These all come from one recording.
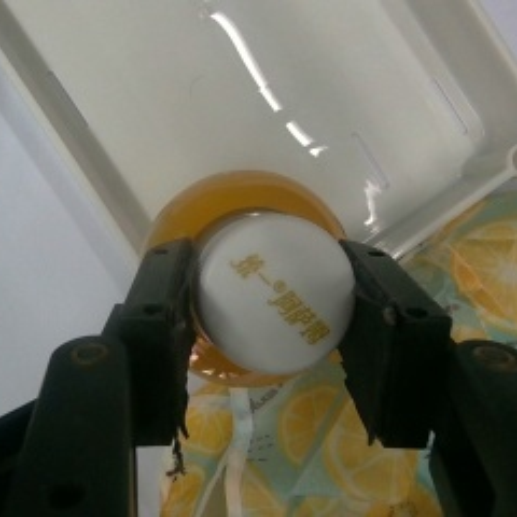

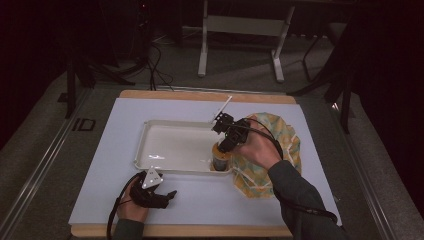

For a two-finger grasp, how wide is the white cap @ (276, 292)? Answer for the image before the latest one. That'd be about 31 mm.
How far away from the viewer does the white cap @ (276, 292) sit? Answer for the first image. Roughly 93 mm.
